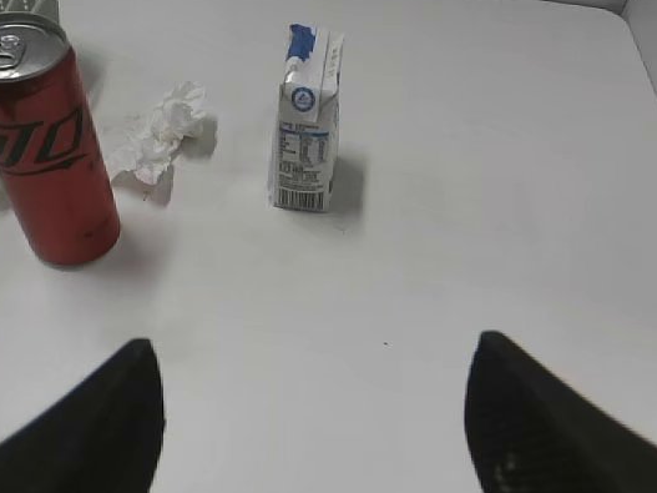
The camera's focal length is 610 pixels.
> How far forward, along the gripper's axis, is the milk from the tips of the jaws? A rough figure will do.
0.26 m
